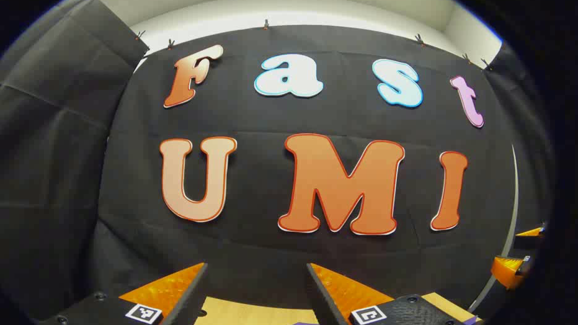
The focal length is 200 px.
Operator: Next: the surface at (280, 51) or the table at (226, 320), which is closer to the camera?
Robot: table at (226, 320)
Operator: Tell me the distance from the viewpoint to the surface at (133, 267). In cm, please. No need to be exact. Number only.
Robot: 57
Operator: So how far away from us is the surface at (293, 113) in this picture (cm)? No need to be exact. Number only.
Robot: 64
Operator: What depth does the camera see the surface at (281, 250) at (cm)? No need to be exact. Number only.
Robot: 58
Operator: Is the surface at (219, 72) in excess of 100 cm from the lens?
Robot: No.
